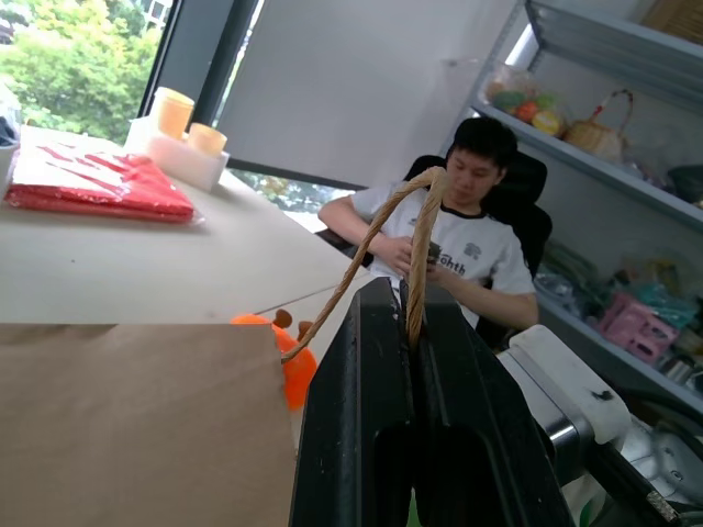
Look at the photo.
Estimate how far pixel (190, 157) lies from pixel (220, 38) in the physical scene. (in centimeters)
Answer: 43.0 centimeters
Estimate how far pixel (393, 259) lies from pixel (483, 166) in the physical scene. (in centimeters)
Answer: 32.1 centimeters
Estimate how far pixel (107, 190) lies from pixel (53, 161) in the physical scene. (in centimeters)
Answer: 6.7 centimeters
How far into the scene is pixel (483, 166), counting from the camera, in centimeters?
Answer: 106.8 centimeters
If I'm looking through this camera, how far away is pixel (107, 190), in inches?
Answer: 19.3 inches
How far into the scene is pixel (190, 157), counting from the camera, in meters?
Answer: 0.684 meters
